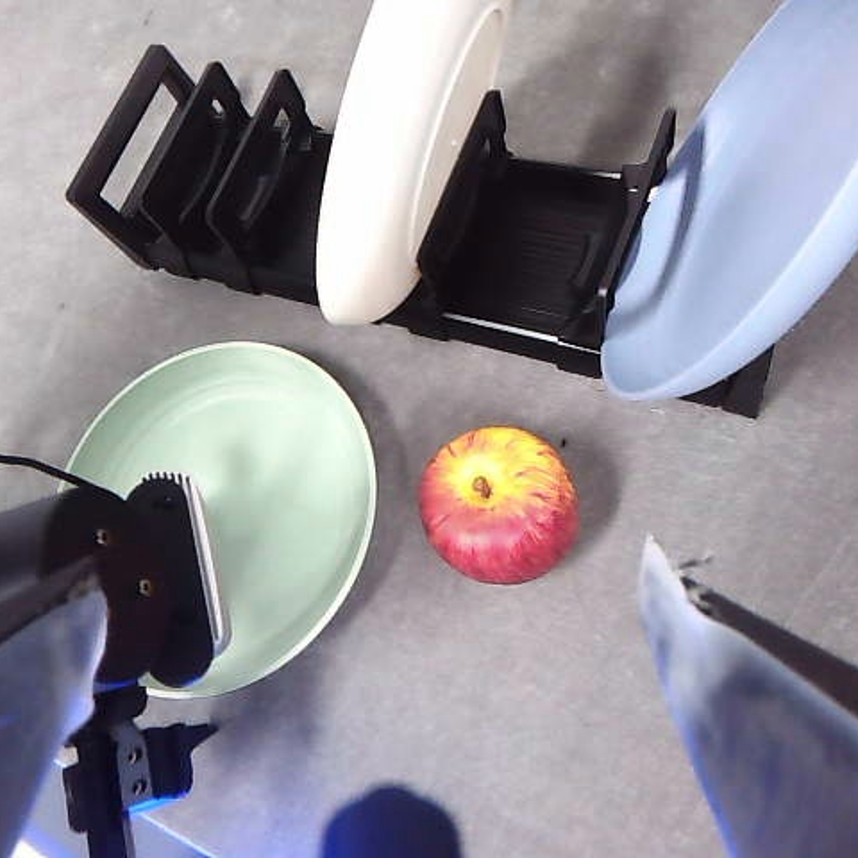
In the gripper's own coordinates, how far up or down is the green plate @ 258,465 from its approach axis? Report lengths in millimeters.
Down by 120 mm

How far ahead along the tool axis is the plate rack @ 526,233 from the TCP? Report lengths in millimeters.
360 mm

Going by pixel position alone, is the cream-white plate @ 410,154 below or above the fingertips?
Above

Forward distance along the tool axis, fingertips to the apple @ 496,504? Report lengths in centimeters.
20.2 cm

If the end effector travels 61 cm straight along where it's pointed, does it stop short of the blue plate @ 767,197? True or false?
False

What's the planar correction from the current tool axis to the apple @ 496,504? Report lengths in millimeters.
Right by 52 mm, down by 88 mm

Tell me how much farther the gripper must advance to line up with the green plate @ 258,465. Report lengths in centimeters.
31.7 cm

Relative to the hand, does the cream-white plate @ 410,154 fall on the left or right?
Right

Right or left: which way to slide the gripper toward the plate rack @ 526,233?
Right

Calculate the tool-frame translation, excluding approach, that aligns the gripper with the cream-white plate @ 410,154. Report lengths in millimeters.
Right by 13 mm, up by 57 mm

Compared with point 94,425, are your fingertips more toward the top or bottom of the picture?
Bottom

